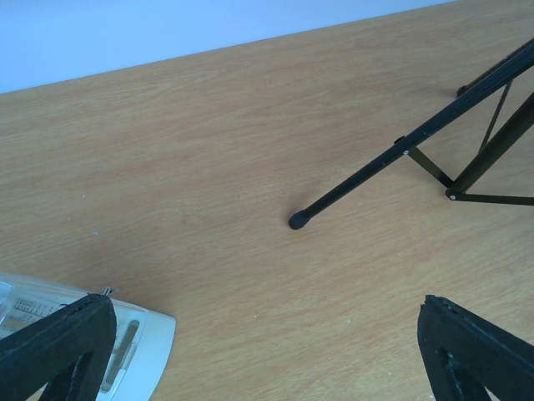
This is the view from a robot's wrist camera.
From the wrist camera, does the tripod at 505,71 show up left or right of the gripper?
Right.
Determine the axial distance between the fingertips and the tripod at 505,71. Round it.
Approximately 0.19 m.
